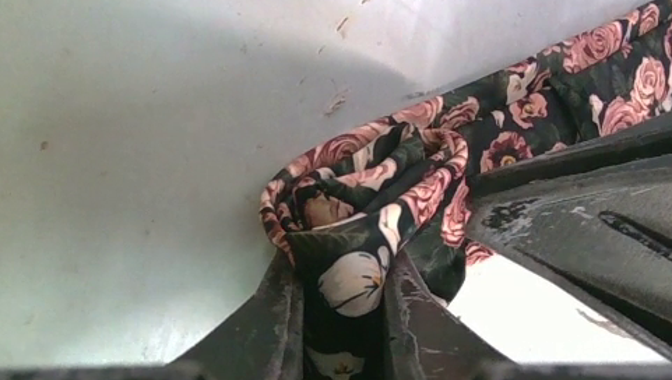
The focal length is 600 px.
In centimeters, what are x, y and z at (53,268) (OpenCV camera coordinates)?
(-5.7, 1.6, 12.5)

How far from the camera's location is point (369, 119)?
17.2 centimetres

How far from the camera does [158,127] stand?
0.133 m

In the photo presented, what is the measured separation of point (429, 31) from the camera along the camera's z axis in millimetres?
182

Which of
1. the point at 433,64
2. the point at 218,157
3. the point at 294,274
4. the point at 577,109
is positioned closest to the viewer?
the point at 294,274

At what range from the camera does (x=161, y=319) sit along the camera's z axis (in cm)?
14.2

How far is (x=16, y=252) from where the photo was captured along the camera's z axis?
12.0 centimetres

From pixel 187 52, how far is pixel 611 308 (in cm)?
12.6

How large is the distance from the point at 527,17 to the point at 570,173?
0.240 ft

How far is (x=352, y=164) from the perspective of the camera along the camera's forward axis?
0.151 meters

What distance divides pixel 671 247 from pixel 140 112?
0.135 m

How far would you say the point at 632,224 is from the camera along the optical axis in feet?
0.503

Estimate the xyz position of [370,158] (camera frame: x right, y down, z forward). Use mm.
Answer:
(9, -8, 151)

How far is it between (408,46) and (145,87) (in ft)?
0.264

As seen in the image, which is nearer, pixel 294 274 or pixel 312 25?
pixel 294 274

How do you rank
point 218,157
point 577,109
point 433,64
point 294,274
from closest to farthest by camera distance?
1. point 294,274
2. point 218,157
3. point 433,64
4. point 577,109

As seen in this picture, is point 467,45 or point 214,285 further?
point 467,45

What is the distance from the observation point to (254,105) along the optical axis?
14.8 cm

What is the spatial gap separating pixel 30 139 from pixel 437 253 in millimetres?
98

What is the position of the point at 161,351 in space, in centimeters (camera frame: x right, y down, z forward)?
(-4.1, 3.8, 14.3)

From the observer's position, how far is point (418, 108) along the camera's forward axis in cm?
17.8

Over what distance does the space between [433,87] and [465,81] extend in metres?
0.016
